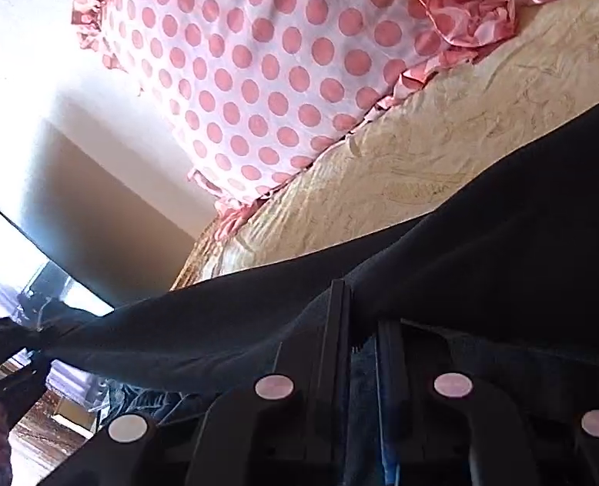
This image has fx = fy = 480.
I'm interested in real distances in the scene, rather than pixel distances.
The distance separating the spot at pixel (128,276) and the spot at pixel (260,41) is roughly 87.9 cm.
The spot at pixel (318,87) is at a depth of 49.8 cm.
The distance from the camera to the spot at pixel (74,202) is 107.2 cm.
In camera coordinates, the spot at pixel (260,41) has a depth of 50.2 cm.
From the lens, the spot at pixel (128,276) is about 121.1 cm away.
The nearer to the camera, of the spot at pixel (141,447) and the spot at pixel (116,194), is the spot at pixel (141,447).
The range from the camera to the spot at pixel (538,337) is 10.6 cm.
Straight-line distance, the spot at pixel (538,337) to the spot at pixel (116,194): 101.7 cm.
